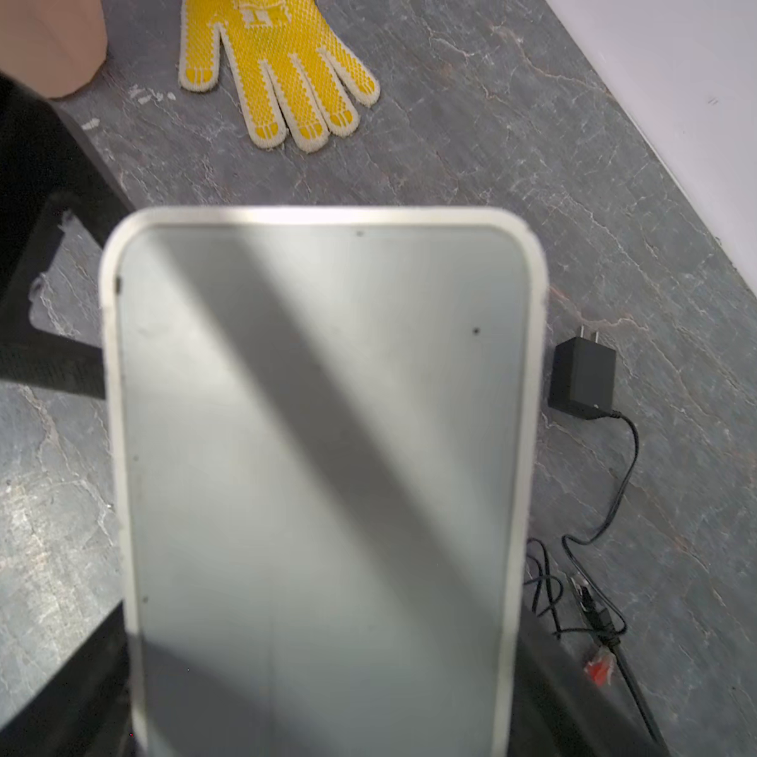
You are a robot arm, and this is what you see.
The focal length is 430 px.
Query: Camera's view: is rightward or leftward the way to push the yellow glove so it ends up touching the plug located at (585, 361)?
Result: rightward
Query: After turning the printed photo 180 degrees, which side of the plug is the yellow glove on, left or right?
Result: right
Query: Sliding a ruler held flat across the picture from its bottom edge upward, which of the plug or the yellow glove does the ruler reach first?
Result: the plug
